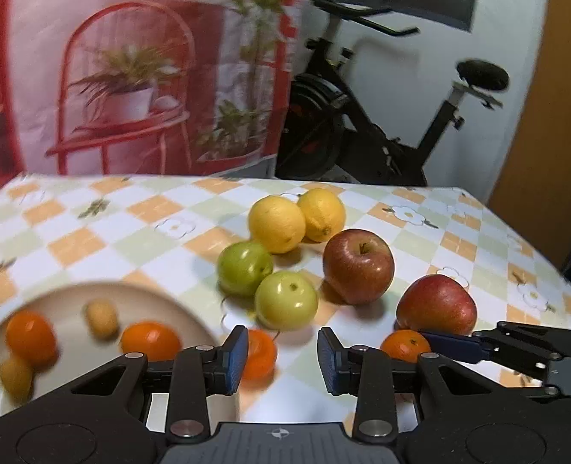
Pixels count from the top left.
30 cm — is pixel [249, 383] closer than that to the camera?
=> yes
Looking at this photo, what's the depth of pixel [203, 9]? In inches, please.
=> Somewhere near 30.2 in.
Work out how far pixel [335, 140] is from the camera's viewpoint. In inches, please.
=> It's about 53.2 in away.
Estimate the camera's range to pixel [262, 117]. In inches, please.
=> Approximately 48.4 in.
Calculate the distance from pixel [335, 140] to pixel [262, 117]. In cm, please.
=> Roughly 33.6 cm.
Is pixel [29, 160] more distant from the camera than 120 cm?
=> no
